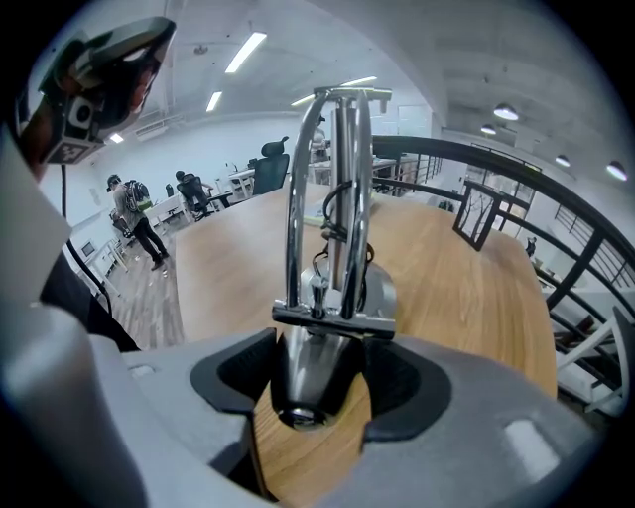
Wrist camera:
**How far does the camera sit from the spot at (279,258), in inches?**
It's roughly 13.3 inches from the lens.

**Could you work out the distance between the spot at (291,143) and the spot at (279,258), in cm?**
Straight line: 664.2 centimetres.

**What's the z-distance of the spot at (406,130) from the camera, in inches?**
About 130.4 inches.

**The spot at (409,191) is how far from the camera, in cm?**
Roughly 261.1 centimetres from the viewpoint.

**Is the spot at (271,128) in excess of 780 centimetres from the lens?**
No.

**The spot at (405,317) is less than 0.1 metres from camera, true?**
No.

